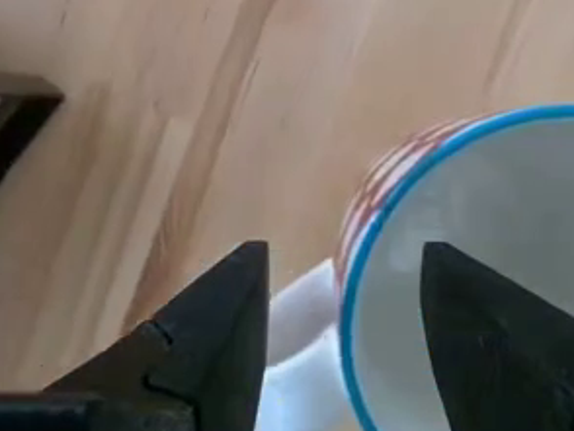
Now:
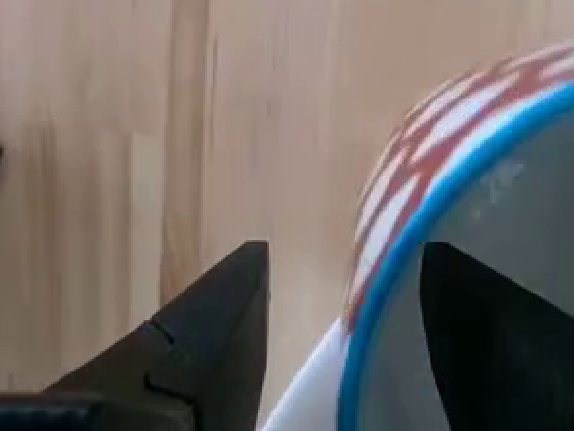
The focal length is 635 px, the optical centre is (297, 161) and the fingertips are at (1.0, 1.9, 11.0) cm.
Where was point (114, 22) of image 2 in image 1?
[185, 27]
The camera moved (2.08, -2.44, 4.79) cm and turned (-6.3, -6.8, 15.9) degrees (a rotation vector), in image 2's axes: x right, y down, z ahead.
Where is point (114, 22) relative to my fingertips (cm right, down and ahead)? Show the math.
Match in image 1: (185, 27)
Lens distortion: small
With the camera's turn undone = (185, 27) rotated by (6.3, 6.8, -15.9) degrees = (216, -18)
Disparity in x = 216 - 114 = 102 px
Pixels from centre = 216 - 297 = -81 px
Depth = (focal length * move right - pixels from centre * move ahead) / disparity = (635 * 2.08 - (-81) * 4.79) / 102 = (1320.8 - (-387.99)) / 102 = 1708.79 / 102 = 16.8 cm
Right of the camera = (x - centre x) * depth / focal length = (114 - 297) * 16.8 / 635 = -4.8 cm
Down from the camera = (y - centre y) * depth / focal length = (22 - 161) * 16.8 / 635 = -3.7 cm
Offset = (right, down, depth) - fingertips = (-4.8, -3.7, 16.8) - (1.0, 1.9, 11.0) = (-5.8, -5.6, 5.8) cm
Between the fingers? no
